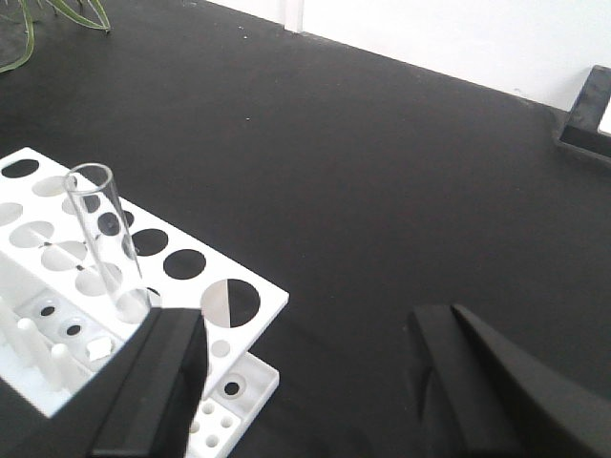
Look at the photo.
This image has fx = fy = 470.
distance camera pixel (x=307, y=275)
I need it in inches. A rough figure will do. around 15 inches
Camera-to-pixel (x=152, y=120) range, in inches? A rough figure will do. around 22 inches
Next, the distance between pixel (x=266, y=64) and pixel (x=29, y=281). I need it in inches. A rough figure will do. around 18 inches
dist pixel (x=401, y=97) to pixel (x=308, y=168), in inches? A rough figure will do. around 8 inches
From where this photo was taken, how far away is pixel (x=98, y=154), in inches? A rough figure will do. around 19 inches
